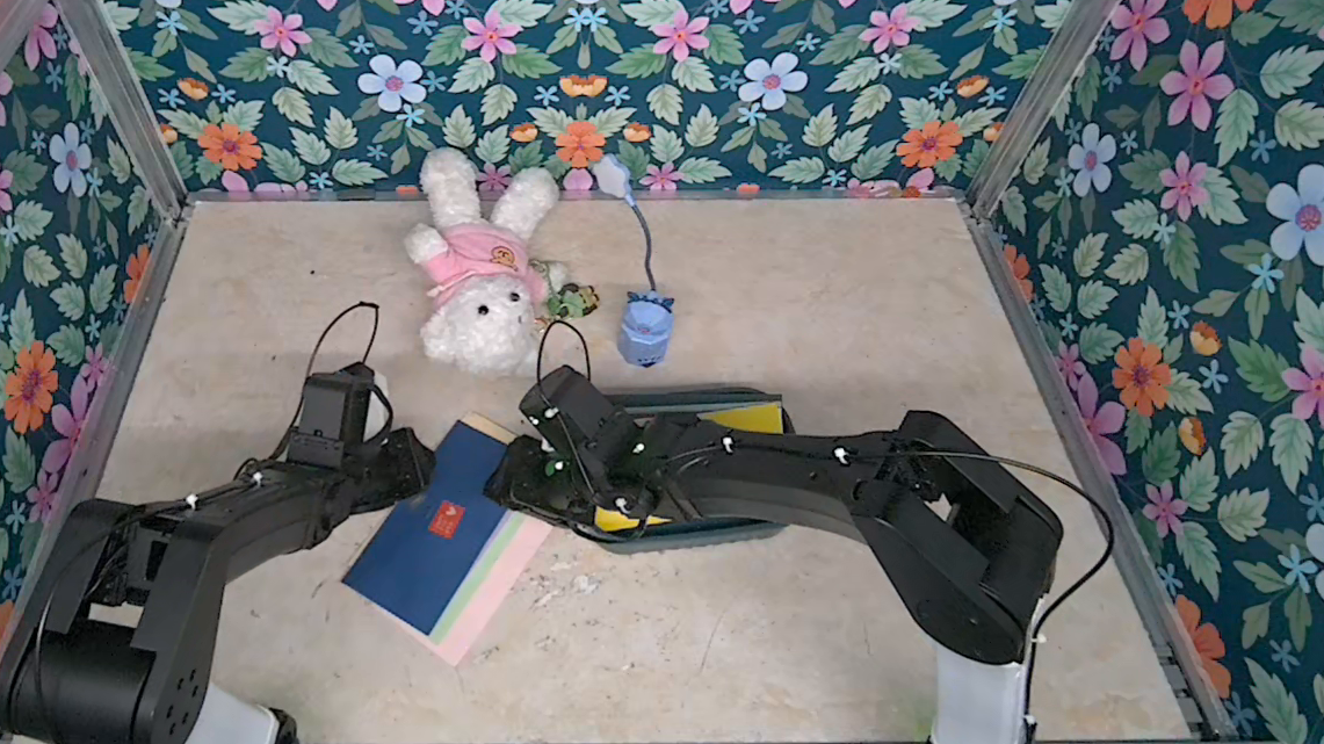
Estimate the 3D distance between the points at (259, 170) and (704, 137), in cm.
64.0
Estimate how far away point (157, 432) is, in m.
1.001
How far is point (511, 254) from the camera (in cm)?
105.6
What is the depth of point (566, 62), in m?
1.091
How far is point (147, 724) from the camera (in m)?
0.436
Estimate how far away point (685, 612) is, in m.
0.863
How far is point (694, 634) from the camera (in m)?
0.852
